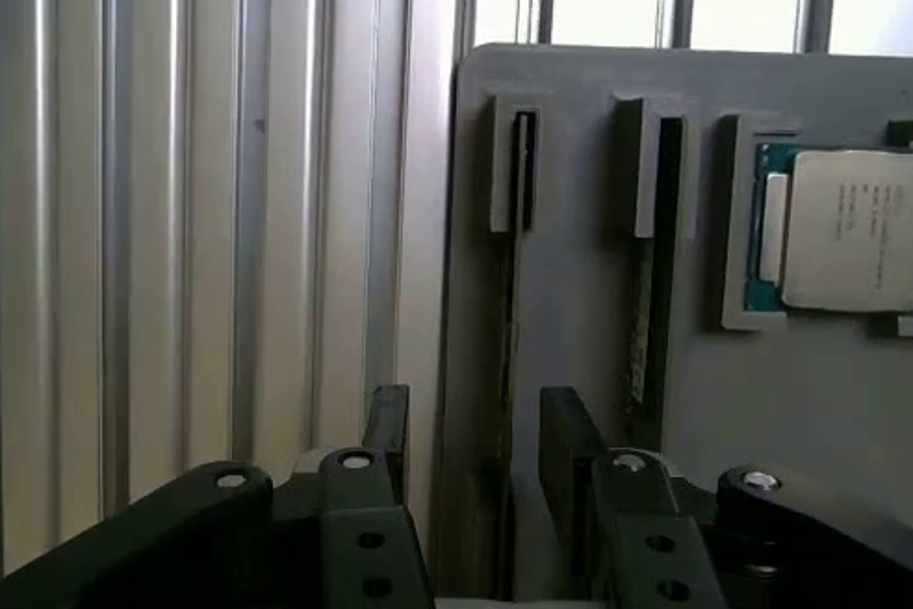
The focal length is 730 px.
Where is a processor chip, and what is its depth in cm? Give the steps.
Location: (860, 207)
Edge pixels: (852, 310), (865, 151)
Size in pixels = sqrt((865 - 852)**2 + (310 - 151)**2) = 160 px
Actual size ~ 4.2 cm
Distance from the camera = focal length * actual size / size in pixels = 730 * 4.2 / 160 = 19.2 cm
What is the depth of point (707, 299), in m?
0.207
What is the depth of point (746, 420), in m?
0.210
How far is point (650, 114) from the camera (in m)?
0.181
